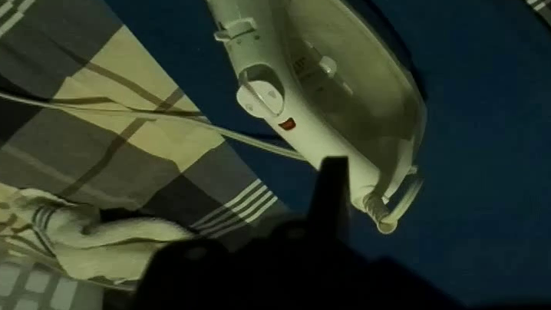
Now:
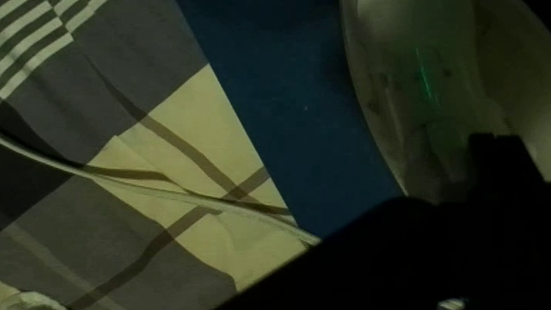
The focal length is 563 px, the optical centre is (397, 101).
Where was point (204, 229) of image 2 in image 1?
[146, 132]
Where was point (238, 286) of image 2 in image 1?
[180, 168]
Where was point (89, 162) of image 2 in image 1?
[53, 96]
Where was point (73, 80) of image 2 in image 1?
[30, 43]
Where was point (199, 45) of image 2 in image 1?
[115, 13]
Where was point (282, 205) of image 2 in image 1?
[197, 110]
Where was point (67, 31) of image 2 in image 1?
[18, 11]
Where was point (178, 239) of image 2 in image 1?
[129, 140]
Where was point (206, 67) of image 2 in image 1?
[123, 27]
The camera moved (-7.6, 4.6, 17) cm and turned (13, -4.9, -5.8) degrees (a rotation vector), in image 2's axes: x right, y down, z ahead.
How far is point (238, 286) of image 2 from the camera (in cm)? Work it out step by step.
Same point in image 1: (180, 168)
Lens distortion: small
With the camera's turn undone = (180, 168) rotated by (-13, 4.9, 5.8) degrees = (212, 278)
Parallax in x = 212 - 238 = -26 px
Pixels from centre = 212 - 397 = -185 px
Depth = (focal length * move right - pixels from centre * move ahead) / parallax = (563 * (-7.6) - (-185) * 17) / (-26) = (-4278.8 - (-3145)) / (-26) = -1133.8 / (-26) = 43.6 cm
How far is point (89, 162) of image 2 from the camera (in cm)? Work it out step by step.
Same point in image 1: (53, 96)
Lens distortion: small
With the camera's turn undone = (53, 96) rotated by (-13, 4.9, 5.8) degrees = (107, 191)
Parallax in y = 191 - 162 = 29 px
Pixels from centre = 191 - 101 = 90 px
Depth = (focal length * move down - pixels from centre * move ahead) / parallax = (563 * 4.6 - 90 * 17) / 29 = (2589.8 - 1530) / 29 = 1059.8 / 29 = 36.5 cm
